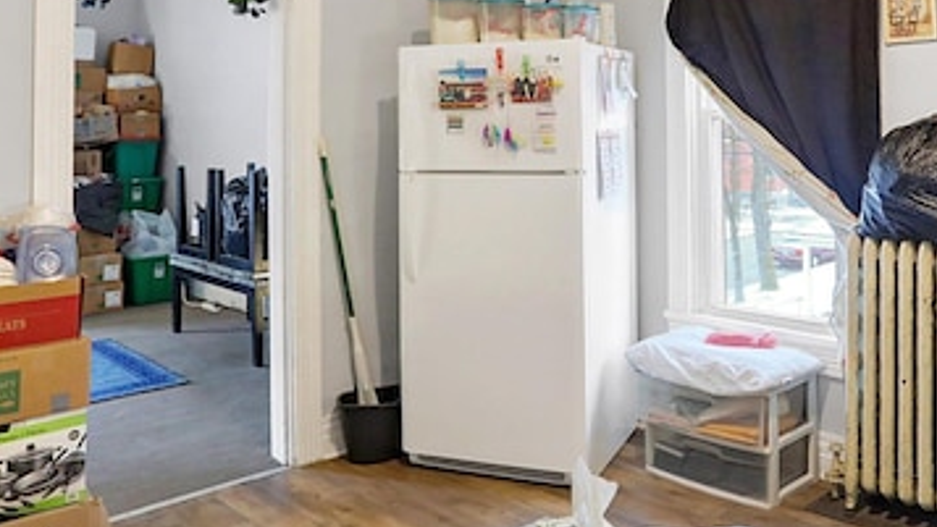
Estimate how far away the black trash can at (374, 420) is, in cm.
354.1
